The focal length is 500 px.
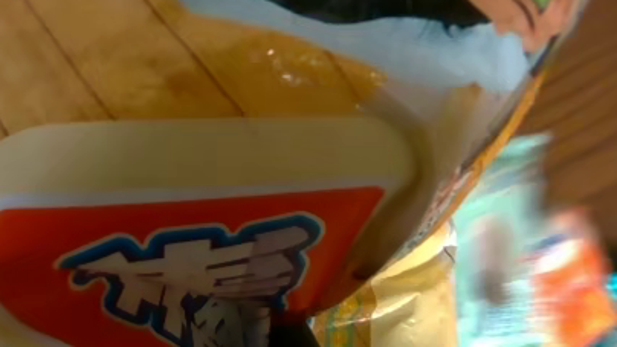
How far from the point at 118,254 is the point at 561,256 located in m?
0.277

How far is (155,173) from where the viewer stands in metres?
0.059

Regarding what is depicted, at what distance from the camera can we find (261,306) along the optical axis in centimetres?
8.0

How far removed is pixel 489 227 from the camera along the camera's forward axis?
264 millimetres

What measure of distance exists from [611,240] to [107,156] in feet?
1.338

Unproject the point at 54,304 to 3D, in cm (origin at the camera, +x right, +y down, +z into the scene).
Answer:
(-3.4, 1.8, 6.2)

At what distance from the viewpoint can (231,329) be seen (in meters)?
0.080

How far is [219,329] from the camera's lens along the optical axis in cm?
7.5

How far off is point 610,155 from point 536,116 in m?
0.077

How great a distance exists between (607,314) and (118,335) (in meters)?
0.310

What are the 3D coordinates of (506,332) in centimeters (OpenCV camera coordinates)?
(9.7, 7.9, 26.2)

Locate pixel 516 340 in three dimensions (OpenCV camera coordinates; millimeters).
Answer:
(103, 83, 266)

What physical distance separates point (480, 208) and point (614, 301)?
4.61 inches

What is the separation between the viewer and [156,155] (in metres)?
0.059

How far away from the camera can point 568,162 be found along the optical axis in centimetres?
37.1

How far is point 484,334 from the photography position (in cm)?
25.5

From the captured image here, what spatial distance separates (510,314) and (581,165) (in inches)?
6.40

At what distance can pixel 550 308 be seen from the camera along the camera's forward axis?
280mm
